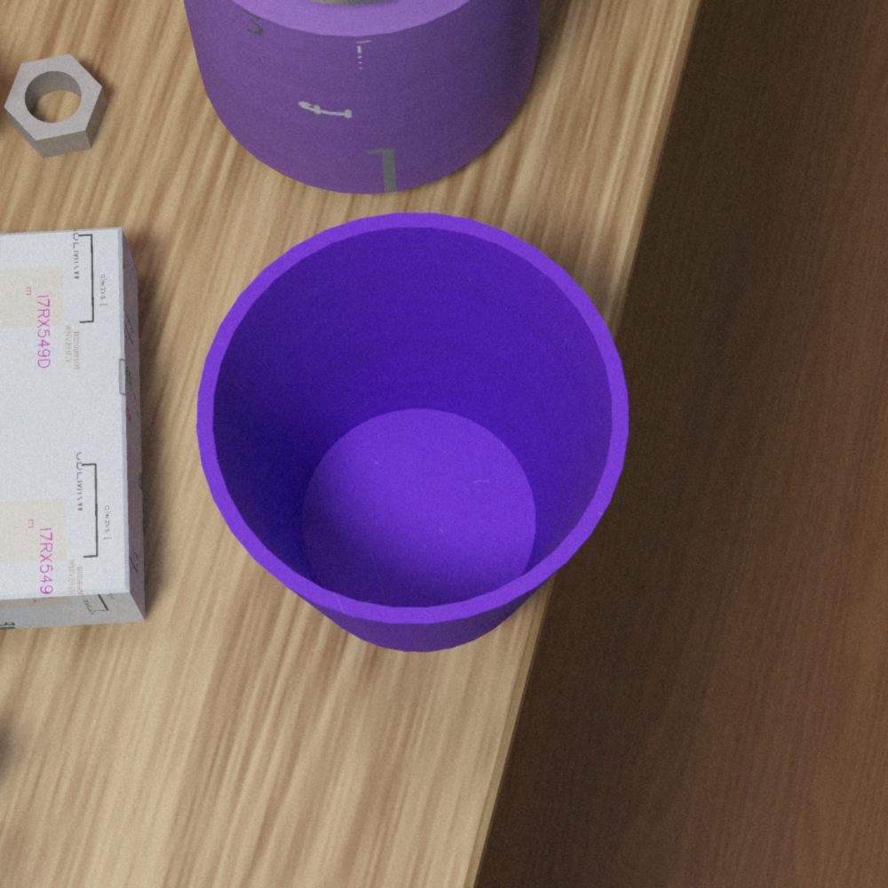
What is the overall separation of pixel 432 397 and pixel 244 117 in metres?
0.07

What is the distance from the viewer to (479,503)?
0.53 m

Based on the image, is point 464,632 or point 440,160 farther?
point 440,160

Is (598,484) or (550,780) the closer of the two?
(598,484)

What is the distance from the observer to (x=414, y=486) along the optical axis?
0.53m

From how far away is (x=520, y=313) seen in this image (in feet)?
1.59

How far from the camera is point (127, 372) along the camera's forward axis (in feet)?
1.71

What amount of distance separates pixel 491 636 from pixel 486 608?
0.08 meters

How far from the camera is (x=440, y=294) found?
491 mm

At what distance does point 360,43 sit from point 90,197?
0.10 metres

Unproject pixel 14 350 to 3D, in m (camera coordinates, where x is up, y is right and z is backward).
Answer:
(0.020, -0.090, -0.516)

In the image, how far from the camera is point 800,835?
1.19 metres

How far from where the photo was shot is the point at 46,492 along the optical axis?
50.7cm

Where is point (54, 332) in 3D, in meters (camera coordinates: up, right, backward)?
(0.023, -0.081, -0.517)

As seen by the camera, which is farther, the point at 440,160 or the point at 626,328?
the point at 626,328

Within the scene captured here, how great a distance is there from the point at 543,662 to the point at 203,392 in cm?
77.1

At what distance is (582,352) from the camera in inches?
18.54
